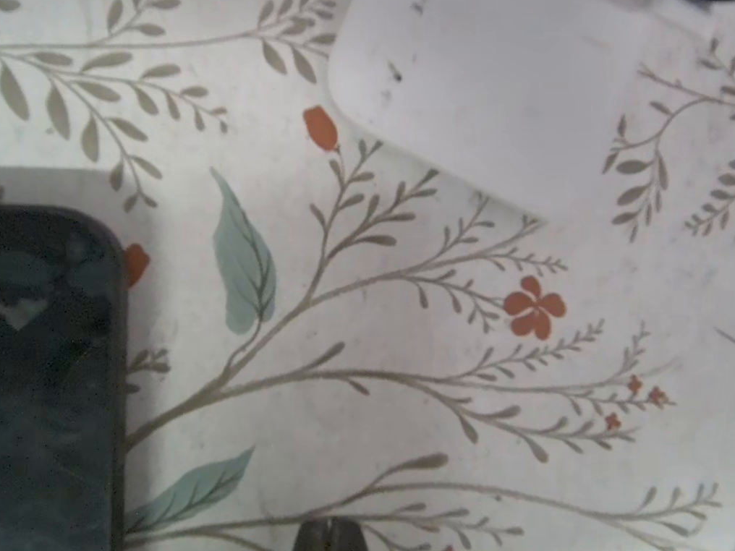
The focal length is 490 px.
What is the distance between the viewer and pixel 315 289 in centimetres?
10.8

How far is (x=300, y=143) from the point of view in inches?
4.23

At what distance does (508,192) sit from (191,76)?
0.075 m

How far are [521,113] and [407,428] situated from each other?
0.236 ft

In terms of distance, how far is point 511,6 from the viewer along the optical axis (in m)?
0.112

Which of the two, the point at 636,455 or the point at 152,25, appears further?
the point at 636,455

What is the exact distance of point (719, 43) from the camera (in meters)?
0.134

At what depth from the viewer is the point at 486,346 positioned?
117mm

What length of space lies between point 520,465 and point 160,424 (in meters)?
0.082

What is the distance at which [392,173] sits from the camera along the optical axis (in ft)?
0.369

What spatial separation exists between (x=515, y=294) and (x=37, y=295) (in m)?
0.101

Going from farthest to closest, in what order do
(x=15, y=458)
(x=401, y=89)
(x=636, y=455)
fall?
(x=636, y=455) > (x=401, y=89) > (x=15, y=458)

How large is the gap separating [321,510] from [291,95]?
0.284ft

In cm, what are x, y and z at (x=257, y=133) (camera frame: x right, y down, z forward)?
(-2.4, -2.9, 10.5)

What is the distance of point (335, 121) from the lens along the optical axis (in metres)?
0.109

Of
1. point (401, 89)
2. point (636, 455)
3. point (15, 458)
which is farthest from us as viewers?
point (636, 455)

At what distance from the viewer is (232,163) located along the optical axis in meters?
0.104

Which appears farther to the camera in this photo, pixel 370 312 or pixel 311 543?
pixel 370 312

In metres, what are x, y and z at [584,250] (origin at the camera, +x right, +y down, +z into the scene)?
(0.053, -0.006, 0.123)

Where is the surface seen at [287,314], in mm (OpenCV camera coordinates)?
(-18, 8, 106)

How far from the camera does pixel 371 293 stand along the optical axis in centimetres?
11.1

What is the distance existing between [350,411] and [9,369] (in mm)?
67
